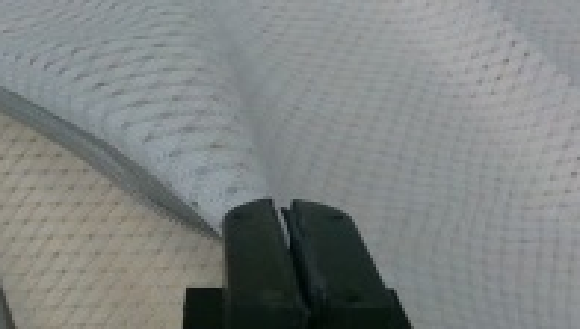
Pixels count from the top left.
Estimate depth: pixel (x=492, y=123). Report lengths in mm. Digits only.

250

Estimate depth: pixel (x=510, y=306). Report lengths in mm. Digits only.

215

Estimate depth: pixel (x=569, y=164). Report lengths in mm. Digits only.

243

Estimate depth: pixel (x=445, y=259). Report lengths in mm. Digits only.

222

Estimate depth: pixel (x=137, y=217). Report lengths in mm. Digits only.

213

Estimate depth: pixel (x=329, y=63). Report lengths in mm. Digits only.

257

Give the depth of pixel (x=318, y=105) relative to the camera. Report lengths in mm. Digits only.

248

